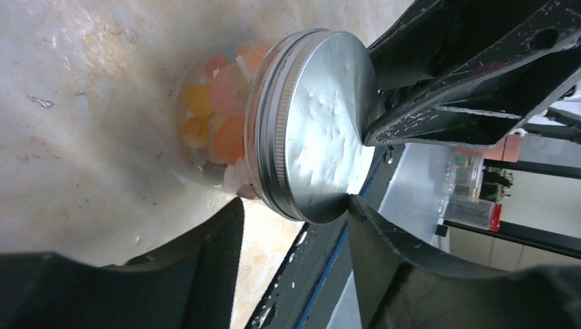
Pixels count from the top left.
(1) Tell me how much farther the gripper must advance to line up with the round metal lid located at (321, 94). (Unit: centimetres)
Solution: 1.3 cm
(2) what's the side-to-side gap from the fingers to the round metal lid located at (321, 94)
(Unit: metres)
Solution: right by 0.010 m
